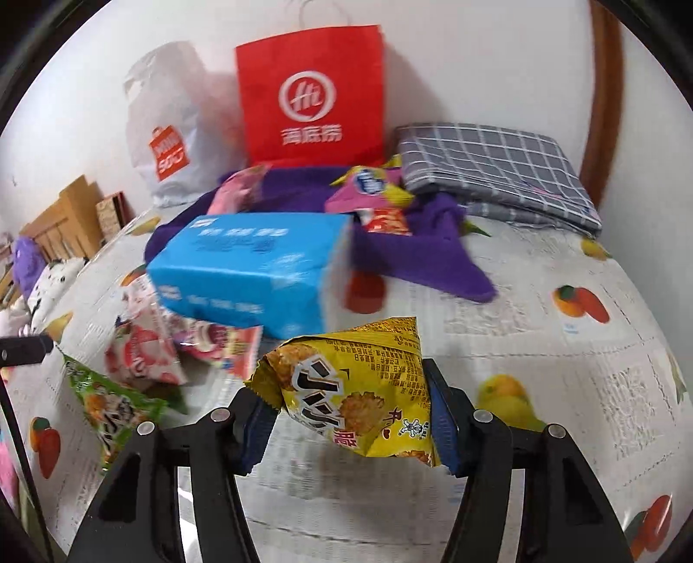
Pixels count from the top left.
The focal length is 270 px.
Question: What's the camera's distance to the folded grey plaid cloth @ 498,173? In inches, please. Leave out the unit.
Answer: 12.6

Question: Could you estimate how much farther point 209,235 is from the camera than the yellow snack bag @ 355,390? In inches, please. Leave out the unit.
Answer: 3.8

Question: How far is point 210,392 from me, looking through this camera? In inches, please. Leave out the unit.
Answer: 5.9

Question: What distance separates point 370,108 from the camera? In inches, please. Leave out the unit.
Answer: 12.5

Question: If I'm looking through this camera, how far away is point 254,348? In inches, please. Leave out the unit.
Answer: 6.5

Question: I'd like the distance from the camera to point 448,288. In inches, please. Leave out the unit.
Answer: 8.3

Question: the camera and point 456,265 more than 4 inches apart?
Answer: yes

